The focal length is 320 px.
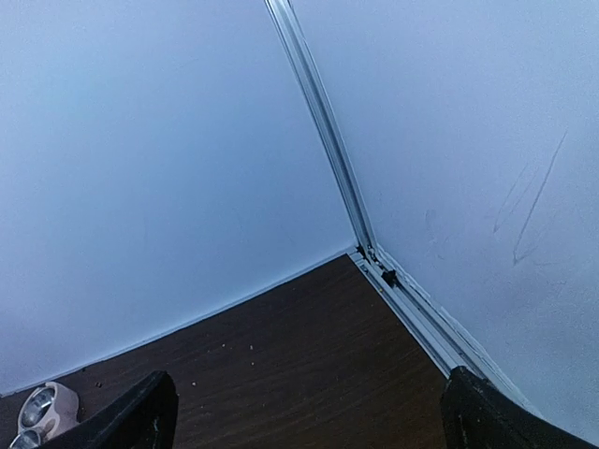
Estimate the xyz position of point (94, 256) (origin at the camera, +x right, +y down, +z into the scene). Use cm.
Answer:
(-40.7, 6.7, 52.3)

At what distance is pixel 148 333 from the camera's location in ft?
1.967

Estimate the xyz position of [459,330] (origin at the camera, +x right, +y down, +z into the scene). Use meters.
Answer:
(0.202, 0.141, 0.365)

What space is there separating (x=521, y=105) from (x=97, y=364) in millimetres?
821

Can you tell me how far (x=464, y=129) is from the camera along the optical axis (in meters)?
0.227

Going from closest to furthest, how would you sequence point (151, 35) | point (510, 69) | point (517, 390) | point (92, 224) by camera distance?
point (510, 69) < point (517, 390) < point (151, 35) < point (92, 224)

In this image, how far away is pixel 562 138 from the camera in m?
0.138

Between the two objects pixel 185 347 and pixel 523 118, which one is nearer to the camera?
pixel 523 118

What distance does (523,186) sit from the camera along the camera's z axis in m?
0.187

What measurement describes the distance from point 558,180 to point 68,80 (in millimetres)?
663

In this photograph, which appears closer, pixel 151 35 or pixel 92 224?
pixel 151 35

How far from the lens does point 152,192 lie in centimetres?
51.4

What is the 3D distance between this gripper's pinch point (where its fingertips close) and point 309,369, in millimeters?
339

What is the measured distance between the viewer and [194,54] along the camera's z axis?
17.91 inches

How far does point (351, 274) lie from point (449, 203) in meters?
0.280

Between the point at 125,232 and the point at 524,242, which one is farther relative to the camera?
the point at 125,232

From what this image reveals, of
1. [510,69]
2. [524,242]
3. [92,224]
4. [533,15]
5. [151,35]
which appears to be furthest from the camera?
[92,224]

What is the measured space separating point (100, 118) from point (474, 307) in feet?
2.055

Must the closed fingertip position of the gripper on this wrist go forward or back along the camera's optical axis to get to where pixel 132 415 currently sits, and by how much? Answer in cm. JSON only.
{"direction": "back", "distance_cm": 2.6}

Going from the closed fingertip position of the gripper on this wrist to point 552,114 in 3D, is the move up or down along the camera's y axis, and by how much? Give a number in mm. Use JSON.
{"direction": "up", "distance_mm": 117}

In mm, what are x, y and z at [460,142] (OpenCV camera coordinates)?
(131, -67, 241)

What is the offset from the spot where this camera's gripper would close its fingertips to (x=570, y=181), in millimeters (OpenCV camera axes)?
(159, -79, 51)

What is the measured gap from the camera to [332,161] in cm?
56.4

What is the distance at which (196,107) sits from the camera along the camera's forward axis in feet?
1.596

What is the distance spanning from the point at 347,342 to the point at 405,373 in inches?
3.99

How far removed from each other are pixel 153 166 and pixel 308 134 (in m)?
0.279

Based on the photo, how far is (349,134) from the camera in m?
0.492
